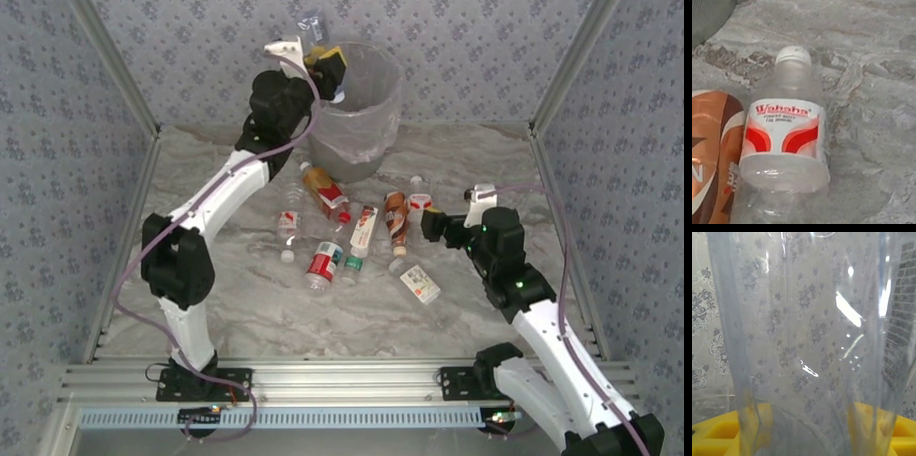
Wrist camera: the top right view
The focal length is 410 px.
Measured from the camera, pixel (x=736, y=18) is 45.6 cm away.
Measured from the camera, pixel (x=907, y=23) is 43.2 cm away.
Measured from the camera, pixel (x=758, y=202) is 33.3 cm away.
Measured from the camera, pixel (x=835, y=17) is 44.5 cm away.
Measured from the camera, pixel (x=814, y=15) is 44.9 cm away.
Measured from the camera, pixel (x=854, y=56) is 41.2 cm away.
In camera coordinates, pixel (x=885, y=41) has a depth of 42.1 cm.
